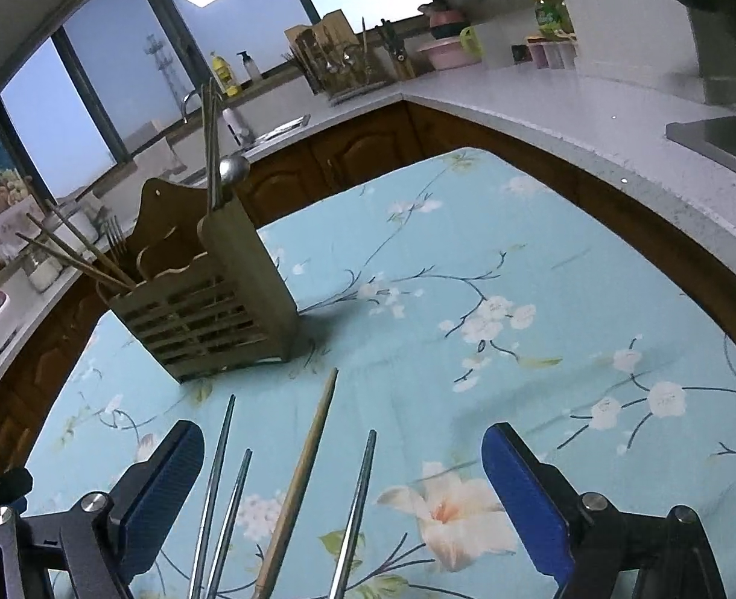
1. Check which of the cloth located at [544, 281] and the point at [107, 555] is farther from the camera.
I'd go with the cloth located at [544, 281].
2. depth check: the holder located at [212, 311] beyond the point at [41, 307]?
No.
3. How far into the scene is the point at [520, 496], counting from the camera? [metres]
0.08 m, roughly.
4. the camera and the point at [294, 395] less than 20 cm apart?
No.
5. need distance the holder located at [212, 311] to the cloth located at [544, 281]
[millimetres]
268 mm or so.
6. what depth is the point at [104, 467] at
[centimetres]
That's 28 cm.
